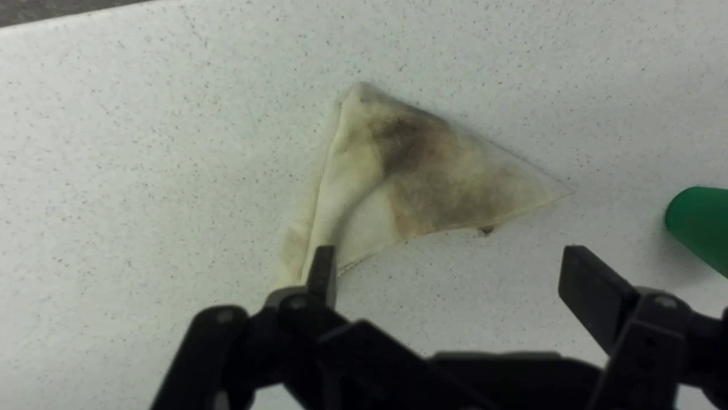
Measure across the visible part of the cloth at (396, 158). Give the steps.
Real size: about 11.9 cm
Edges: (376, 90), (419, 236)
Size in pixels = sqrt((419 - 376)^2 + (236 - 90)^2) = 152 px
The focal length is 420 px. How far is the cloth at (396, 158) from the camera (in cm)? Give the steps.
Distance from the camera = focal length * real size / size in pixels = 420 * 11.9 / 152 = 32.9 cm
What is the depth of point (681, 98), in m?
0.35
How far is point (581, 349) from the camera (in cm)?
44.6
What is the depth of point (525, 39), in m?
0.32
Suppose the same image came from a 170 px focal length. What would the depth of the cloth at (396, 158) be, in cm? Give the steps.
Distance from the camera = focal length * real size / size in pixels = 170 * 11.9 / 152 = 13.3 cm
